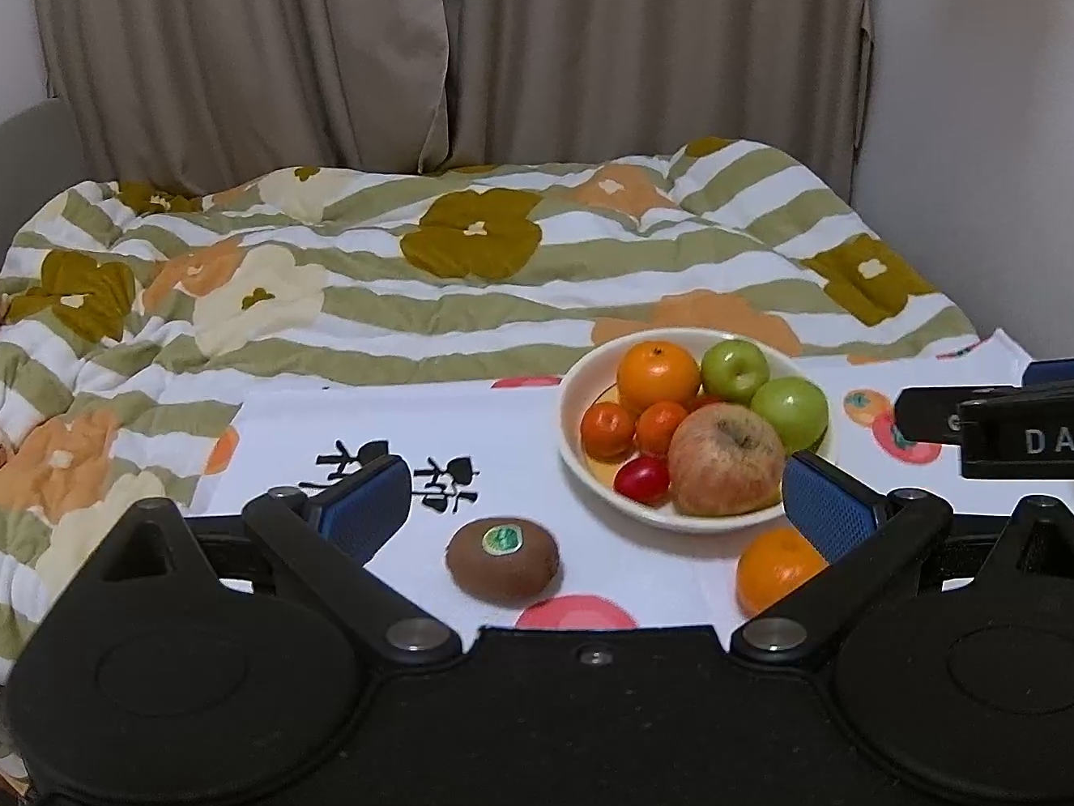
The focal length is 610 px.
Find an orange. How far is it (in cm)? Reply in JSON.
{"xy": [656, 369], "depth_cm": 42.9}
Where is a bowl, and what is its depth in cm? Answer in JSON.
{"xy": [589, 377], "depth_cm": 45.8}
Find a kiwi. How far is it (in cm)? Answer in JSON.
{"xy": [499, 560], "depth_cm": 31.1}
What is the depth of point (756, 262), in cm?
95.3
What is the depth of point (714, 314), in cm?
87.7
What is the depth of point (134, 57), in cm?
110.2
